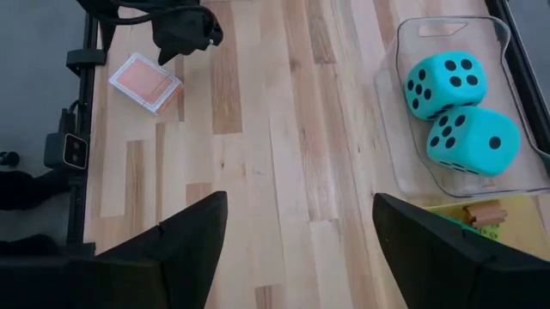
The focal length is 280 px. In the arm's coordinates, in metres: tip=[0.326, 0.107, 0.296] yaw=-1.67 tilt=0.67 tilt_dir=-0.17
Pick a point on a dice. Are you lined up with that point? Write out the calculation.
Dice: at (445, 82)
Going straight down, the gripper lands at: (270, 233)
Error right in the image ≈ 0.241 m
Error up in the image ≈ 0.205 m
Image right, in the arm's axes = (cos(yaw), sin(yaw)) = (cos(-1.67), sin(-1.67)) = (-0.099, -0.995)
Image up, in the arm's axes = (-sin(yaw), cos(yaw)) = (0.995, -0.099)
Move = error right × image right + error up × image up = 0.241 × (-0.099, -0.995) + 0.205 × (0.995, -0.099) = (0.180, -0.260) m
Target = tip + move = (0.326, 0.107) + (0.180, -0.260) = (0.506, -0.153) m
Distance to move = √(0.180² + (-0.260)²) = 0.316 m
Lined up (within 0.02 m)? 0.316 ≥ 0.02, so no
